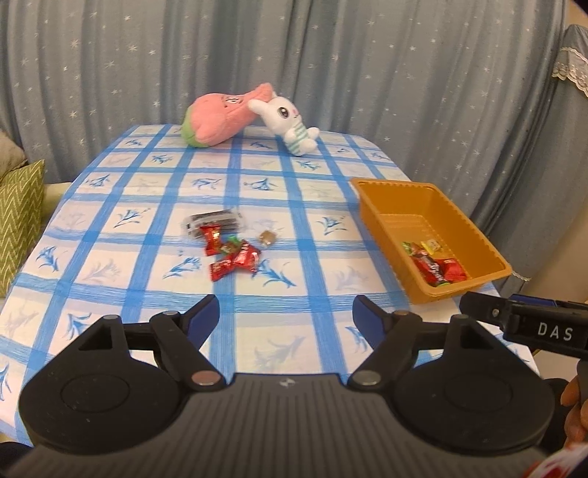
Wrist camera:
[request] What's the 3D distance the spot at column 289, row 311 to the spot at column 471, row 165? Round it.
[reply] 115 cm
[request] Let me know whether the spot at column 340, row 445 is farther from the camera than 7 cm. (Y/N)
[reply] N
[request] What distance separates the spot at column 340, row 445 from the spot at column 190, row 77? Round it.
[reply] 93 cm
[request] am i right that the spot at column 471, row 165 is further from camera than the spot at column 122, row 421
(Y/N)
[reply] Y
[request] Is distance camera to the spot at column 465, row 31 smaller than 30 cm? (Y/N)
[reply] N
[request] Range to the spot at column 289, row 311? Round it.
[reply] 32 cm
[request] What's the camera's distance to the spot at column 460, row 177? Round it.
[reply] 107 cm
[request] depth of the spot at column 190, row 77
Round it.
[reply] 73 cm
